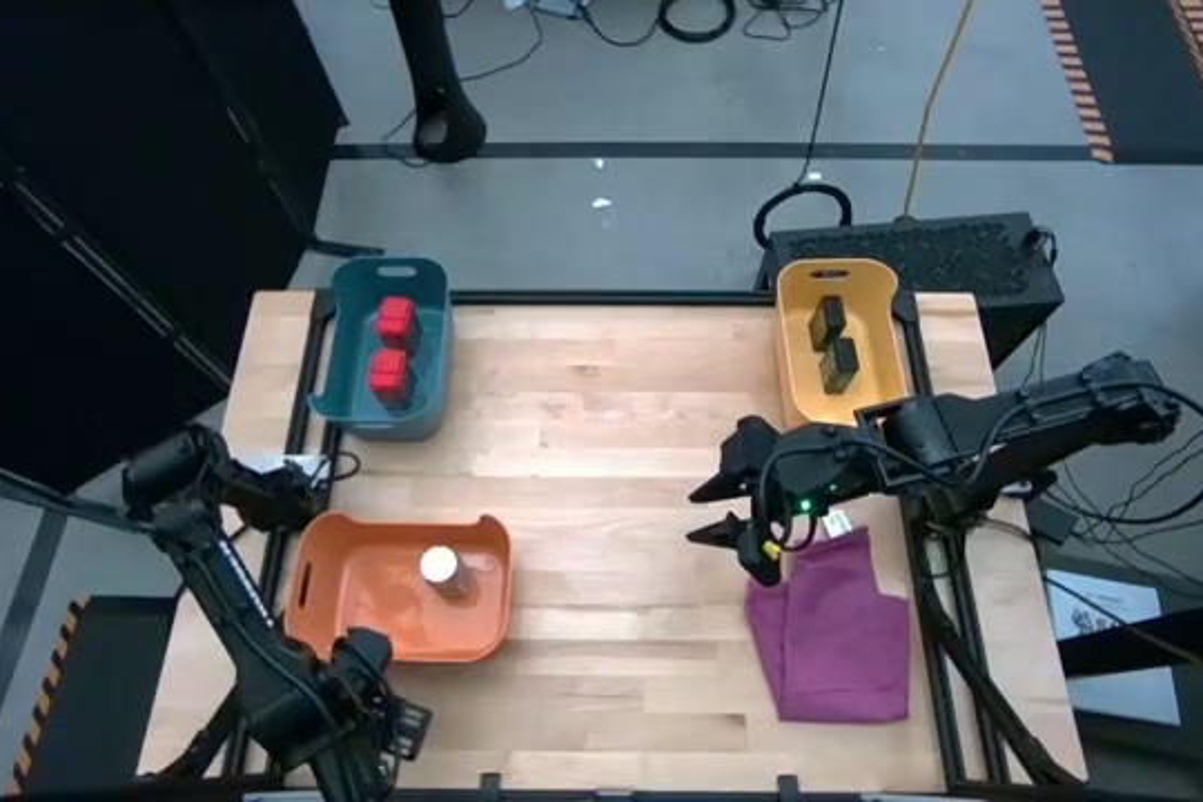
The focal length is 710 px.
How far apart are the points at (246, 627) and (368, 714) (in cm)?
22.0
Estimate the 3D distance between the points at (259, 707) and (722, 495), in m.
0.485
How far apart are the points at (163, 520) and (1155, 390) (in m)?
0.919
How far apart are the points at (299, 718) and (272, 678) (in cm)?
4.1
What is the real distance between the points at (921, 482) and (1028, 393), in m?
0.133
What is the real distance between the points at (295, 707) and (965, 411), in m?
0.638
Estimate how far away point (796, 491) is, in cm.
67.9
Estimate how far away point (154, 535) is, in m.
0.603
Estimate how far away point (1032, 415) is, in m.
0.629
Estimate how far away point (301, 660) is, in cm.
61.8
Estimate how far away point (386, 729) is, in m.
0.766
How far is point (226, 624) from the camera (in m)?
0.608
